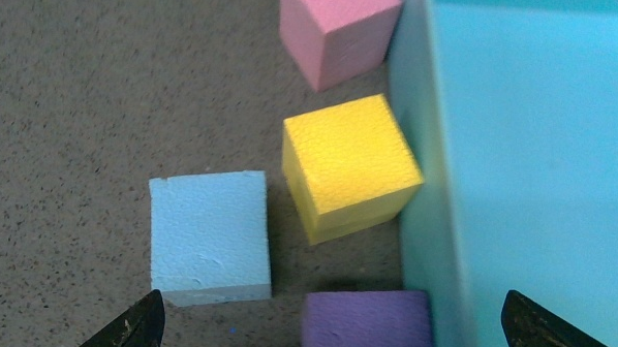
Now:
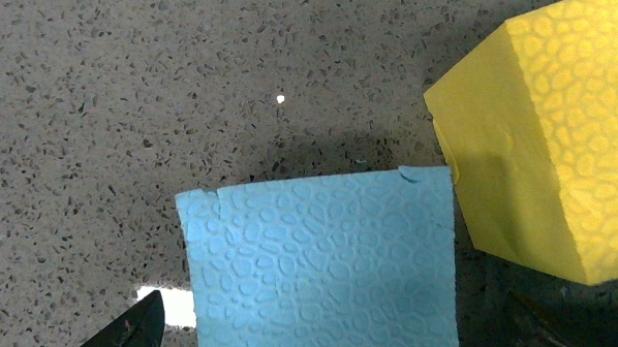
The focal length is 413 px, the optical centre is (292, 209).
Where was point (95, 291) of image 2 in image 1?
[88, 271]
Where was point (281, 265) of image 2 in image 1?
[191, 208]
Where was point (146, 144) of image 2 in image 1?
[131, 189]
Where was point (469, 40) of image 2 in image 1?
hidden
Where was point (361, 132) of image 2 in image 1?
hidden
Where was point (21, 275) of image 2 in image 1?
[42, 260]
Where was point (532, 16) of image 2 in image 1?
[293, 118]
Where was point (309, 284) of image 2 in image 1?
[203, 215]
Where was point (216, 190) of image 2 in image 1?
[167, 178]
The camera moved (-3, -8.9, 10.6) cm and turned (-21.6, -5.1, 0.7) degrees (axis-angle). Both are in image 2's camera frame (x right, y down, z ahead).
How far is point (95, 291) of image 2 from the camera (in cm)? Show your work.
Match in image 1: (88, 271)
Lens distortion: small
Without the rotation = (88, 271) rotated by (21.6, 5.1, -0.7) degrees = (130, 116)
Disparity in y = 116 − 291 = -175 px
Pixels from centre = 116 − 209 = -93 px
Depth = (focal length × move down − pixels from centre × move ahead) / disparity = (413 × (-8.9) − (-93) × 10.6) / (-175) = (-3675.7 − (-985.8)) / (-175) = -2689.9 / (-175) = 15.4 cm
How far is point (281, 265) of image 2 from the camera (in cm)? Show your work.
Match in image 1: (191, 208)
Lens distortion: small
Without the rotation = (191, 208) rotated by (21.6, 5.1, -0.7) degrees = (223, 47)
Disparity in y = 47 − 265 = -218 px
Pixels from centre = 47 − 209 = -162 px
Depth = (focal length × move down − pixels from centre × move ahead) / disparity = (413 × (-8.9) − (-162) × 10.6) / (-218) = (-3675.7 − (-1717.2)) / (-218) = -1958.5 / (-218) = 9.0 cm
